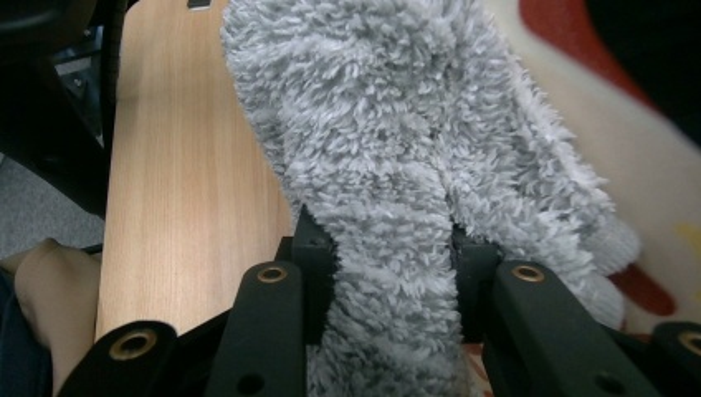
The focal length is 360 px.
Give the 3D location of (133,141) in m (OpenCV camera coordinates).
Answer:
(-0.162, -0.043, 0.268)

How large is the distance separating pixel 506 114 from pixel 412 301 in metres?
0.048

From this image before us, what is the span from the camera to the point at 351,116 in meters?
0.078

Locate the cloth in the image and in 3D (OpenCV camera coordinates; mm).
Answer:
(389, 139), at (9, -13, 78)

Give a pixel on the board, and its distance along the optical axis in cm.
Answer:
[185,164], 25.3 cm

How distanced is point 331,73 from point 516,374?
2.68 inches

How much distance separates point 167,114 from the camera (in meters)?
0.274

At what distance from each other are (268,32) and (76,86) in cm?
127.3

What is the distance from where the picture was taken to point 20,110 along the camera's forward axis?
250 mm

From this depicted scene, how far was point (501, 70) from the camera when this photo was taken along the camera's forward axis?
3.13 inches

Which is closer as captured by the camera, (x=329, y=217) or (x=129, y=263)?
(x=329, y=217)

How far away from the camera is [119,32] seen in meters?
0.248

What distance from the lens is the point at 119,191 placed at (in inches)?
9.92

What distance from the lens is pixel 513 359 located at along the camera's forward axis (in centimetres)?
6.3

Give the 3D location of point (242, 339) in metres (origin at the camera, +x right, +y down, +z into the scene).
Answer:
(-0.016, 0.022, 0.054)

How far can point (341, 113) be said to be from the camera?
78 millimetres

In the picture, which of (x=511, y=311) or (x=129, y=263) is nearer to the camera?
(x=511, y=311)

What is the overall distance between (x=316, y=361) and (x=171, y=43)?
0.315 metres
